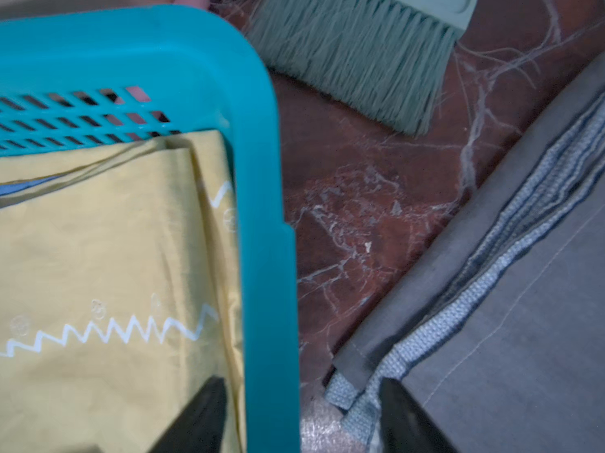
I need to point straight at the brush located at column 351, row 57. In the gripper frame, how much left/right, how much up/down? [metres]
right 0.029 m and up 0.102 m

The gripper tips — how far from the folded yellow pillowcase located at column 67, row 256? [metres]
0.139 m

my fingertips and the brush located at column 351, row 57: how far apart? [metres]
0.174 m

